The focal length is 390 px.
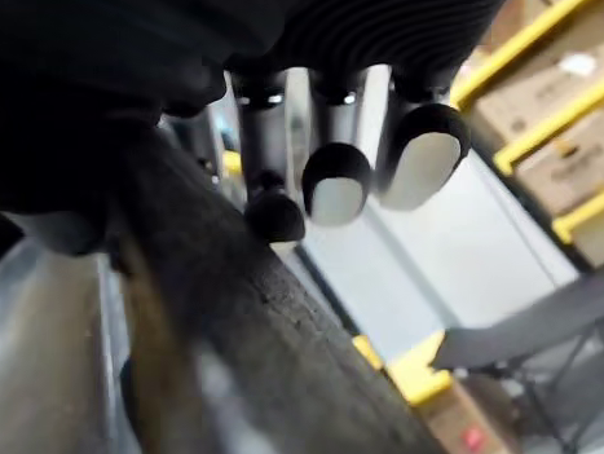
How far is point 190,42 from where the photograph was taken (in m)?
0.058

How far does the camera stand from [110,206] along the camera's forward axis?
0.233 ft

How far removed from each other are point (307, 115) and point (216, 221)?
0.171 feet

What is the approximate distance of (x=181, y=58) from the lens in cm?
6.0

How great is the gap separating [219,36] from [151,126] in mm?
22

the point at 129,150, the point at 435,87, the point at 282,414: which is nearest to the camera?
the point at 282,414

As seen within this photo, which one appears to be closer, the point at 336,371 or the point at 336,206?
the point at 336,371

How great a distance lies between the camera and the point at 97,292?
83 mm

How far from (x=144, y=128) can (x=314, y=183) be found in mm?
54

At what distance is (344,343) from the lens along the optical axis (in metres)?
0.065

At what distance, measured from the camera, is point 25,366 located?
8.6 centimetres

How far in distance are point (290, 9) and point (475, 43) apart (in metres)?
0.042

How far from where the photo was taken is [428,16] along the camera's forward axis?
0.238 feet

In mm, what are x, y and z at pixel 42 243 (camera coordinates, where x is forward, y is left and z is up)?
(78, 54, -4)

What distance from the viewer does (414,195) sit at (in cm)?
12.7

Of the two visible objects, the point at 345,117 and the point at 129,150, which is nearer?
the point at 129,150

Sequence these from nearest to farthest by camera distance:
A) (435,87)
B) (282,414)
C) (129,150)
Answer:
1. (282,414)
2. (129,150)
3. (435,87)

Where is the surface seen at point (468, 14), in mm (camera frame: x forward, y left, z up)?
(73, -30, 39)

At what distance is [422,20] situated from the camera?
74mm

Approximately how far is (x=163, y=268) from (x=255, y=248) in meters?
0.018

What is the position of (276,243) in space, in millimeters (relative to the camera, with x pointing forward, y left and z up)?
(99, 7, -4)

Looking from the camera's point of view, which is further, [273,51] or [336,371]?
[273,51]

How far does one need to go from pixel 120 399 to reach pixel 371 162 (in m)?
0.094
